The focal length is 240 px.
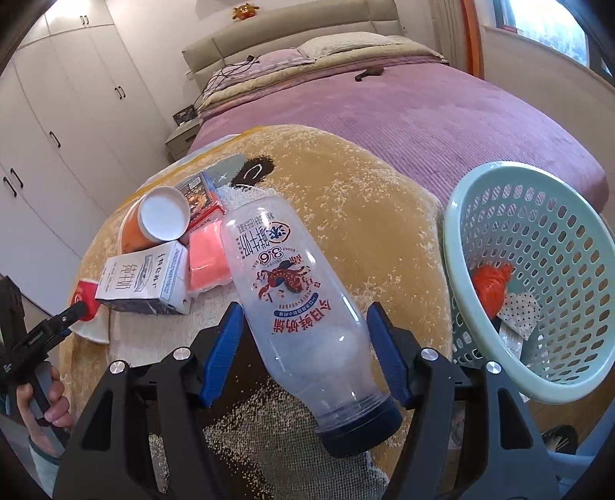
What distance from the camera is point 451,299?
147 mm

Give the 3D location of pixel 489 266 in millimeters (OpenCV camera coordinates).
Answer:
(294, 26, 298)

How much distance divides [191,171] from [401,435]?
0.398 meters

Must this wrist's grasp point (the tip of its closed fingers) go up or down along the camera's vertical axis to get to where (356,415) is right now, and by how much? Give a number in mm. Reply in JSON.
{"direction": "down", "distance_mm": 30}

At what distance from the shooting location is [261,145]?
29.0 centimetres

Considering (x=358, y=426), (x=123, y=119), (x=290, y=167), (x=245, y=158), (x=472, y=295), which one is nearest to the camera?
(x=358, y=426)

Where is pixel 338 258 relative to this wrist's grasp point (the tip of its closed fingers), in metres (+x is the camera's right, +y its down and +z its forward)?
(0.021, -0.031, 0.040)

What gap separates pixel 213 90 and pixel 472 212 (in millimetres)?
1617

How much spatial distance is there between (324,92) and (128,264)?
1.118m

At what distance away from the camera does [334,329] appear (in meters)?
0.100

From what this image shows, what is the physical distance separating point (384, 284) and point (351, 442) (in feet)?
0.327

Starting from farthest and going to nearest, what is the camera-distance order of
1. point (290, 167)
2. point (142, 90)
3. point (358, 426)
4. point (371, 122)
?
point (142, 90), point (371, 122), point (290, 167), point (358, 426)

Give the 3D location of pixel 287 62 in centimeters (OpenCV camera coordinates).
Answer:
(-12.6, -118.0, 114.9)

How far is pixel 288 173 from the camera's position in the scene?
0.242 metres

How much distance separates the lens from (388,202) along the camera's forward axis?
0.183 m

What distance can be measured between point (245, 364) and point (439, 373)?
12.5 cm

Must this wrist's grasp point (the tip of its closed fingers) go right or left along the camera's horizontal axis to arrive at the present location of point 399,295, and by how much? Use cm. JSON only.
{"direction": "right", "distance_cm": 5.7}

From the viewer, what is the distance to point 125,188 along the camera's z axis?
47.86 inches

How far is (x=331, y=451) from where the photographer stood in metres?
0.072

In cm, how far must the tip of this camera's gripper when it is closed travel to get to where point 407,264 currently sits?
7.5

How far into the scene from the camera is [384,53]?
109.2 cm

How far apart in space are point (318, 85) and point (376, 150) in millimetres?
830

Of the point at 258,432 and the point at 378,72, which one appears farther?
the point at 378,72

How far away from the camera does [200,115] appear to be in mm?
1233

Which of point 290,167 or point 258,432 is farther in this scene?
point 290,167

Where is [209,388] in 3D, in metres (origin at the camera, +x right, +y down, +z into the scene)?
(-0.033, 0.046, 0.065)
